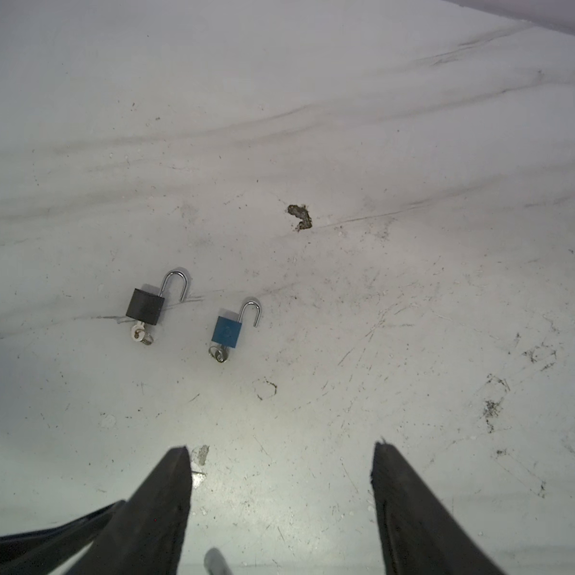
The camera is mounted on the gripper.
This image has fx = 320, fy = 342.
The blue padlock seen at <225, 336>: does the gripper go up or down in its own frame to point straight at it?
Go down.

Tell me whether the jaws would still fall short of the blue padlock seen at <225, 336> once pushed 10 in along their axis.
nope

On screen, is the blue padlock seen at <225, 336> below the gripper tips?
Nope.

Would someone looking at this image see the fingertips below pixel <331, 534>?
Nope.

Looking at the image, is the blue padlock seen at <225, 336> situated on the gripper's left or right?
That's left.

